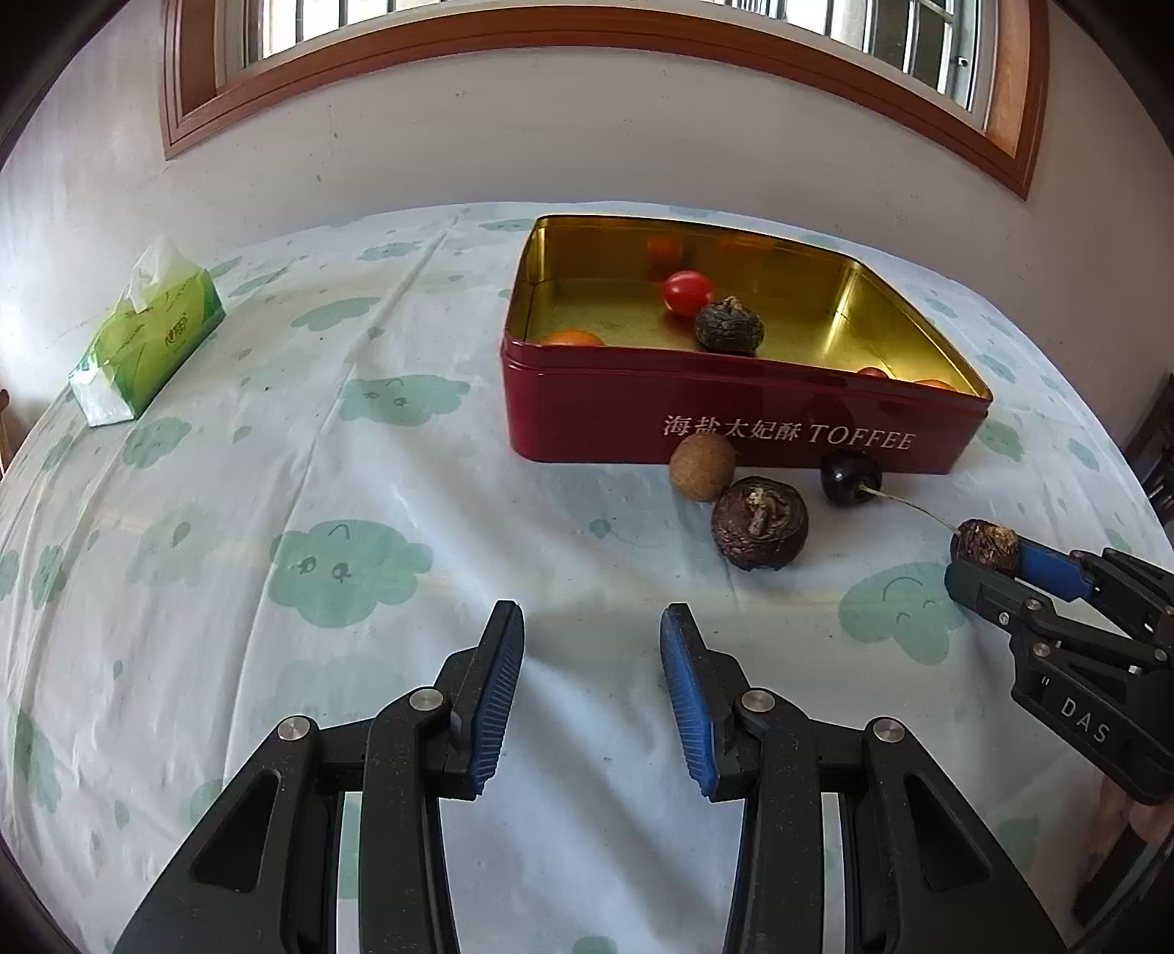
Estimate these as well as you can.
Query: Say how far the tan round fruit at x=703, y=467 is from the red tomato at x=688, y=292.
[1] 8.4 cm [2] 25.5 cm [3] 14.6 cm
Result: [3] 14.6 cm
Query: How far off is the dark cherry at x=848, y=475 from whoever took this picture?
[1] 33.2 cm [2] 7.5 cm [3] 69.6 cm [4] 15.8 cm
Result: [4] 15.8 cm
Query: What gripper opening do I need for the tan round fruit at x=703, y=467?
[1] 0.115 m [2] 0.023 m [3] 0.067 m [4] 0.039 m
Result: [2] 0.023 m
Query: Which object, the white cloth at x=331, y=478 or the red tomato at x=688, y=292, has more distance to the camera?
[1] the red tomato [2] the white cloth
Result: [1] the red tomato
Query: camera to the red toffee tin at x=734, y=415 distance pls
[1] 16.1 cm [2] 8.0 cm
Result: [1] 16.1 cm
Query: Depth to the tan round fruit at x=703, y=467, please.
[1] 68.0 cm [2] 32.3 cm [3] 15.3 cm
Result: [3] 15.3 cm
